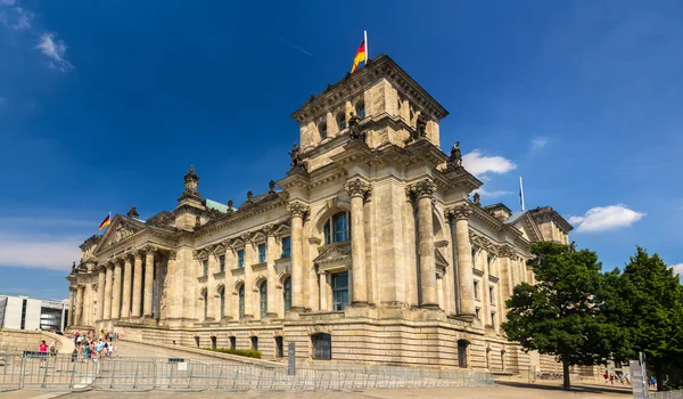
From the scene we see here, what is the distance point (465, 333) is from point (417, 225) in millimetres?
8109

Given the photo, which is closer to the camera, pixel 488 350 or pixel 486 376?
pixel 486 376

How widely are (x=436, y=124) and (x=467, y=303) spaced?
16716mm

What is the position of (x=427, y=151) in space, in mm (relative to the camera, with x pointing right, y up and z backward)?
(6026, 3392, -34938)

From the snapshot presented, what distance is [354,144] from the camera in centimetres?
3519

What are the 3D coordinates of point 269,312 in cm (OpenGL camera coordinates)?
(-641, -1005, -4422)

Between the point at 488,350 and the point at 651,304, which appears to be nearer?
the point at 651,304

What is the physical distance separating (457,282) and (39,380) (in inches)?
1169

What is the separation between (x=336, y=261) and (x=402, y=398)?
59.8 ft

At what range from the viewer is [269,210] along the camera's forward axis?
47.1m

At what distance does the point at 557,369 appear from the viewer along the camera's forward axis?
55.2 metres

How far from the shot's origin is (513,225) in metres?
55.1

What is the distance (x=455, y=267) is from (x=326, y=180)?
1250cm

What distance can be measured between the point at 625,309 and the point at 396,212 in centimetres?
1641

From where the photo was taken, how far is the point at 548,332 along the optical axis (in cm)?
3344

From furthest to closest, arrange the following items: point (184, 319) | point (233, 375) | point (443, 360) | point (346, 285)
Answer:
point (184, 319) > point (346, 285) > point (443, 360) > point (233, 375)

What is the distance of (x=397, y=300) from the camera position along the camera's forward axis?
32.8 metres

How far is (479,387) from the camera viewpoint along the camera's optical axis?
29734mm

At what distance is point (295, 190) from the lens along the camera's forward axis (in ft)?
131

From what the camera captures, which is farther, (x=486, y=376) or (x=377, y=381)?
(x=486, y=376)

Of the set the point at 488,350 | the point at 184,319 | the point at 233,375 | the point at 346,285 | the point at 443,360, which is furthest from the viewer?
the point at 184,319

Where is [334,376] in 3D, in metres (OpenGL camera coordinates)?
(-0.35, -8.48, -23.86)

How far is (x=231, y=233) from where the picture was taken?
51406 mm
